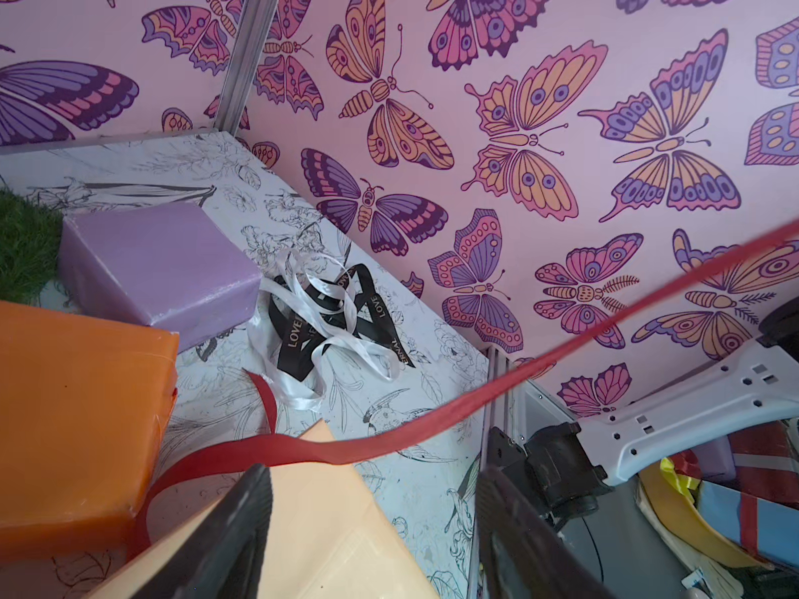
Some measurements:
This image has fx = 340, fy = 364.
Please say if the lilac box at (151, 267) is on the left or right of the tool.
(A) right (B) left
B
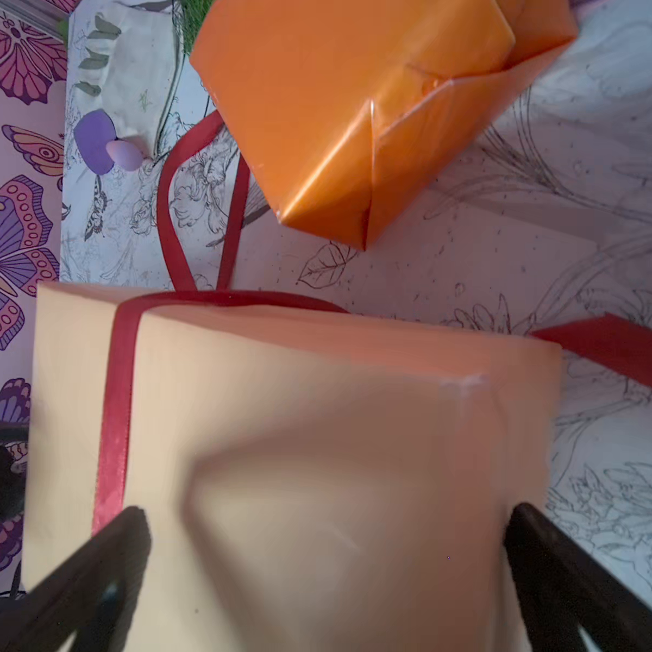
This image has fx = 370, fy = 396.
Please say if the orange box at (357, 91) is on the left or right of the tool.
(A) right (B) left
A
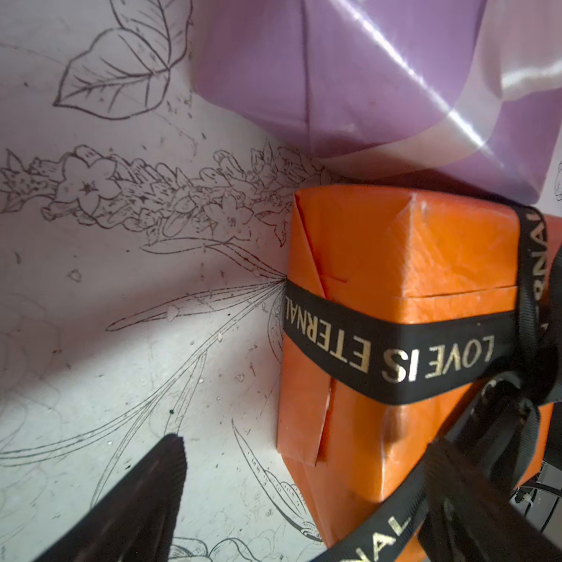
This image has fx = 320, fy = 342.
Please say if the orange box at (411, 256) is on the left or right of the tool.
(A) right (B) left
A
